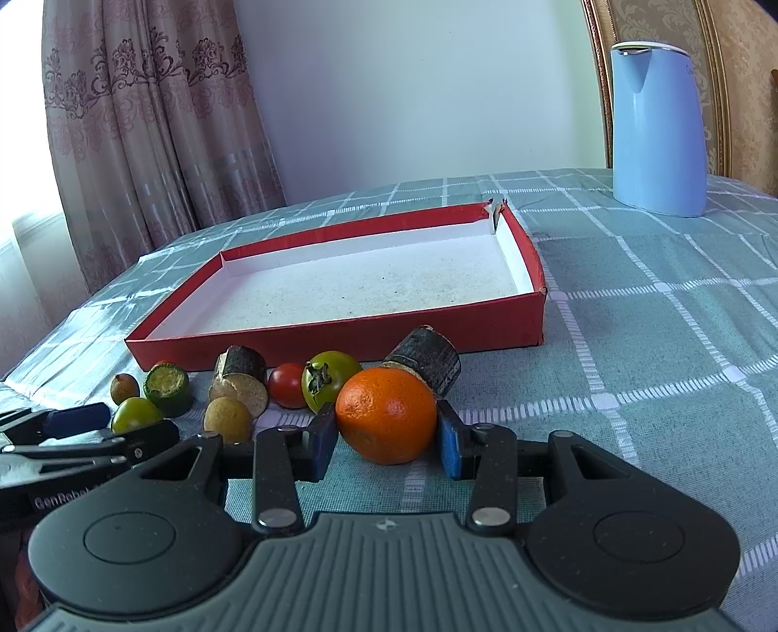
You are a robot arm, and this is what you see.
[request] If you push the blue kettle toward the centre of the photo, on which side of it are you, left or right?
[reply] Right.
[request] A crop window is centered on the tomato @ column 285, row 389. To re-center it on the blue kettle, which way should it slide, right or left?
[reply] Right.
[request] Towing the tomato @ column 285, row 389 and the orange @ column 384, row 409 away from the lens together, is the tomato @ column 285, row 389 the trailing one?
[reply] No.
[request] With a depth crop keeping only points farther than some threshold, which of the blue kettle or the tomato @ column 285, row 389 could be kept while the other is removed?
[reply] The blue kettle.
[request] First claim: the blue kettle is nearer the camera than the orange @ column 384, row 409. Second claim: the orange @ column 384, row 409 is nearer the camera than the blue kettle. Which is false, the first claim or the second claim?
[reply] The first claim.
